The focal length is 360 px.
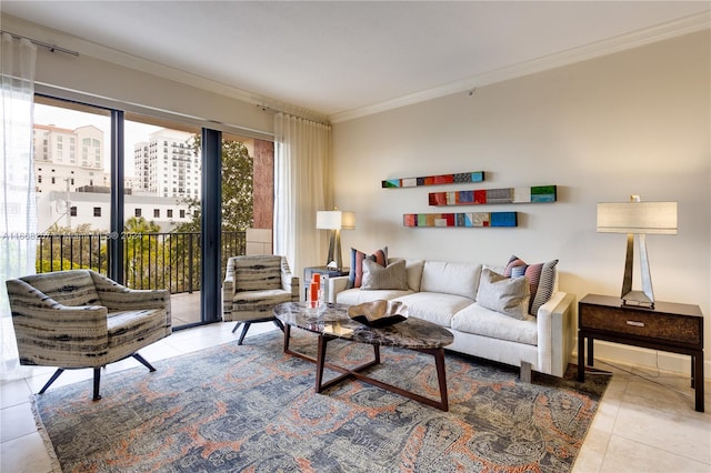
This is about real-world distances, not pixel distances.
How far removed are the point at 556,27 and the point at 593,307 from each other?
218 centimetres

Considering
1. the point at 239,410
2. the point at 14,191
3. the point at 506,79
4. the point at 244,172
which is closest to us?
the point at 239,410

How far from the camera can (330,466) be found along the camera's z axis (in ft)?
5.62

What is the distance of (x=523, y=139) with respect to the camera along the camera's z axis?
11.6 feet

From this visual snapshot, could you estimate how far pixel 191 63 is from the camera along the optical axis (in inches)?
137

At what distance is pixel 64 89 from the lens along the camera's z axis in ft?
9.93

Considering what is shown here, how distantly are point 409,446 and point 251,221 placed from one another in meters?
3.37

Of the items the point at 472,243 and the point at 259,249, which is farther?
the point at 259,249

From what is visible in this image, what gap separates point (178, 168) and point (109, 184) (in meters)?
0.74

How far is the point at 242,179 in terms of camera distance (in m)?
4.45

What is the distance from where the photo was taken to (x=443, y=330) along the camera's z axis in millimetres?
2393

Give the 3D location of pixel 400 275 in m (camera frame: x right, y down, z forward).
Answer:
(0.48, 0.42, 3.83)

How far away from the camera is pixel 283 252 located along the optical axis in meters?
4.57

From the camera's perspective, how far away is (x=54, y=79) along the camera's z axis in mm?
2969

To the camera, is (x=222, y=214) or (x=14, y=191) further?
(x=222, y=214)

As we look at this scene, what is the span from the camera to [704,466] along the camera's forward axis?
1728 millimetres

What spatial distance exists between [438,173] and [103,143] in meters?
3.44

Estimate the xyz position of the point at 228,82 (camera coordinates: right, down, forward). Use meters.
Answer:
(-1.41, -1.70, 3.97)

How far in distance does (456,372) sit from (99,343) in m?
2.50

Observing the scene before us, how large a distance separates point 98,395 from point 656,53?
484 cm

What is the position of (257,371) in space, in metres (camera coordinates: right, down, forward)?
(-0.76, 1.05, 2.79)

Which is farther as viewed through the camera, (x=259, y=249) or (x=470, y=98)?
(x=259, y=249)

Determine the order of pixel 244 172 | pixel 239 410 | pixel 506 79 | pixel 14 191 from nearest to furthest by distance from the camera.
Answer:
pixel 239 410
pixel 14 191
pixel 506 79
pixel 244 172
